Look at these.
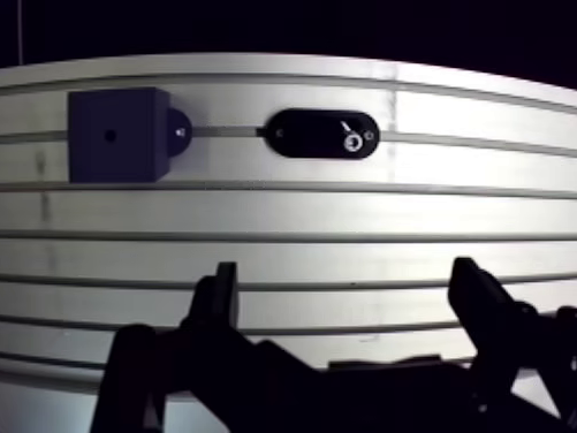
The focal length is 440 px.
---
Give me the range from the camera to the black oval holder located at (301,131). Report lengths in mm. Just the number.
394
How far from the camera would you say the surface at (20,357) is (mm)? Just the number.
430
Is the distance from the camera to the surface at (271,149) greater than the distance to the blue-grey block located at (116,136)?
yes
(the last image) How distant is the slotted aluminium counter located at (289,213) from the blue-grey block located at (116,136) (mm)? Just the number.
177
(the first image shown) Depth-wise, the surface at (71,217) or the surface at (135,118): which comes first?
surface at (135,118)
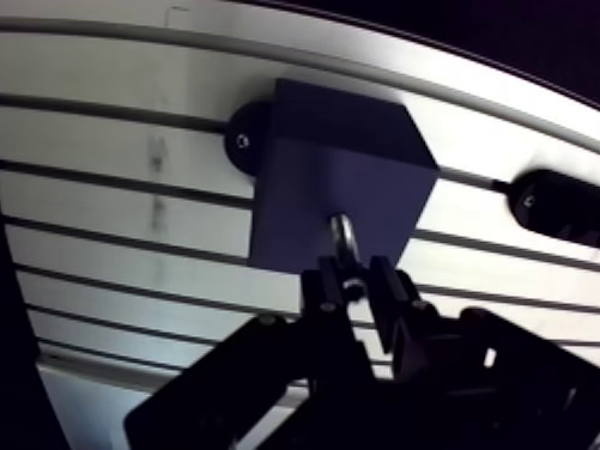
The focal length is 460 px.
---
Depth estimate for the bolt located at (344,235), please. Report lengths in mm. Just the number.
197
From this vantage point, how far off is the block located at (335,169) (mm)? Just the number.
195
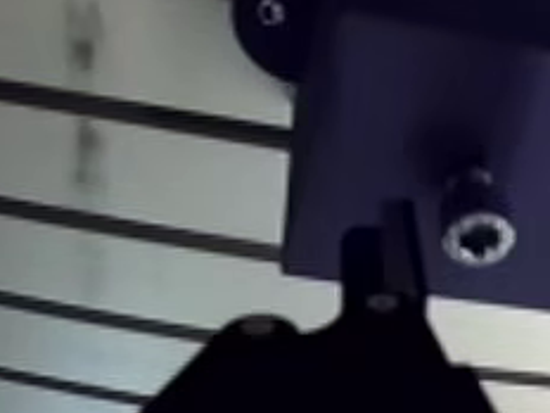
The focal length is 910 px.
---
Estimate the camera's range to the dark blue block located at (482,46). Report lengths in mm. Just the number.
177
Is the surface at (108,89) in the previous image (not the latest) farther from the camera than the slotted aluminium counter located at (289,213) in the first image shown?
no
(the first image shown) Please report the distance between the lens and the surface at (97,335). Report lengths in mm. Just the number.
429
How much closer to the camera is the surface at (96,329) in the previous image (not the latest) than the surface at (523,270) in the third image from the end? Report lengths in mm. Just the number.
87
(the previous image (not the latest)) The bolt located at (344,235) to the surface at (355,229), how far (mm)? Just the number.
19
